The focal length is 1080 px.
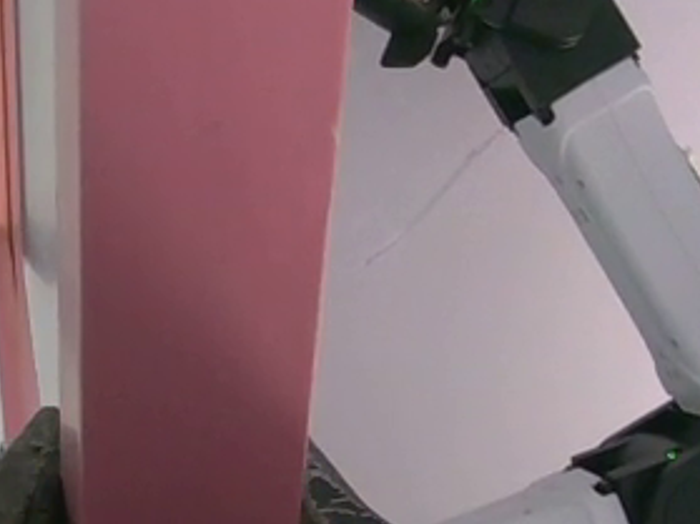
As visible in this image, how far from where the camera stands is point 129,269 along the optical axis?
0.276 ft

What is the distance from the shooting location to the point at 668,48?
29.07 inches

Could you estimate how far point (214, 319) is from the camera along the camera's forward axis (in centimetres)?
8.8

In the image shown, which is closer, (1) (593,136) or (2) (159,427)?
(2) (159,427)

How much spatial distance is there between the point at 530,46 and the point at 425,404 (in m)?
0.370

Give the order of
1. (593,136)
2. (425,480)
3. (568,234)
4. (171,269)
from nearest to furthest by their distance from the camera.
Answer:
(171,269) < (593,136) < (568,234) < (425,480)

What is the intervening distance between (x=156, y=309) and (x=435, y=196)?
0.688 metres

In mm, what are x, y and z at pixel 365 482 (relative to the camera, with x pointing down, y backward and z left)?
(177, -864, -9)

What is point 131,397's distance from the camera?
0.088m

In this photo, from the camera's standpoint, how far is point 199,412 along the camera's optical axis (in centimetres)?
9.0

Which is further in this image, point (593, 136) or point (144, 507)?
point (593, 136)

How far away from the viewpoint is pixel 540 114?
0.547 meters

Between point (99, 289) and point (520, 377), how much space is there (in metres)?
0.770

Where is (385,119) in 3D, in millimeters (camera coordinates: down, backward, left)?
(-95, -740, -20)

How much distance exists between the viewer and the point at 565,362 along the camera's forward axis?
833 mm

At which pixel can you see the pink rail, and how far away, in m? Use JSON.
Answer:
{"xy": [206, 209], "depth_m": 0.084}

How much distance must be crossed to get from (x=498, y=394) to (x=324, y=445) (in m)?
0.138

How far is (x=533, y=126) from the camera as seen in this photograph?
1.845 ft
